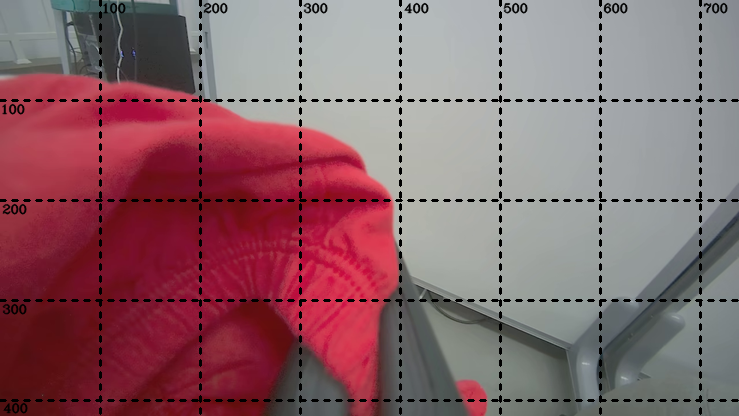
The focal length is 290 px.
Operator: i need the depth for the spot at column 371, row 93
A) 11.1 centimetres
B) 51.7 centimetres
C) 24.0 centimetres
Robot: B
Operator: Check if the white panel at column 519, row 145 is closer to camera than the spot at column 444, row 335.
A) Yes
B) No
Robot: A
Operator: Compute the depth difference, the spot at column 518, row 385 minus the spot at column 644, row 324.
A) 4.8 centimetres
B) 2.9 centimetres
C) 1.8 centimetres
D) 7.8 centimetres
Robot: D
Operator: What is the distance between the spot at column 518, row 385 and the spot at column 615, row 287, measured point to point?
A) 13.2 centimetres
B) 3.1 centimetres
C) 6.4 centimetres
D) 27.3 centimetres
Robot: D
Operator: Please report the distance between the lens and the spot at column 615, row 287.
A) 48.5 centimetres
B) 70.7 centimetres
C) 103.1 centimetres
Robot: A
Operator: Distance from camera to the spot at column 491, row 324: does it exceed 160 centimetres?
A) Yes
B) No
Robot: B
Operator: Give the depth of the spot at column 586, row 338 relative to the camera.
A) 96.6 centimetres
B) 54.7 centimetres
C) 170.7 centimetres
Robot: B
